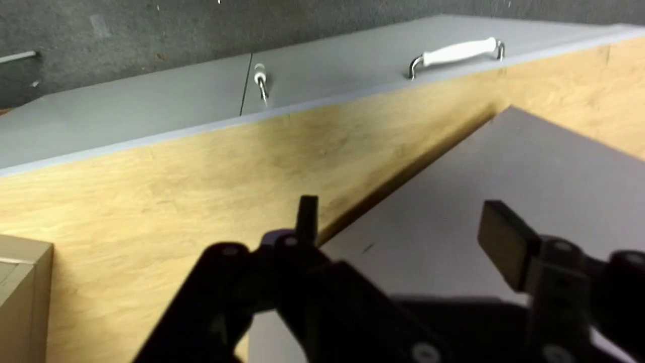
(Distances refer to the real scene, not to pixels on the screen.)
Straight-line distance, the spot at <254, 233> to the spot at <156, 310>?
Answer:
approx. 18.1 cm
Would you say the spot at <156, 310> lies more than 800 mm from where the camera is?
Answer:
no
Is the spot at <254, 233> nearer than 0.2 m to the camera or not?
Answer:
no
